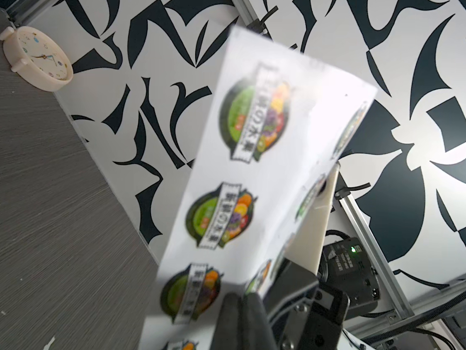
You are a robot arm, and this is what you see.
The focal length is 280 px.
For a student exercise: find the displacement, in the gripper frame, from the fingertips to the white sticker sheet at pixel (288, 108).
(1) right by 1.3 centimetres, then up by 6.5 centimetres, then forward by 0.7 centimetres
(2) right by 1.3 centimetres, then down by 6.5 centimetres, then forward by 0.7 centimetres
1
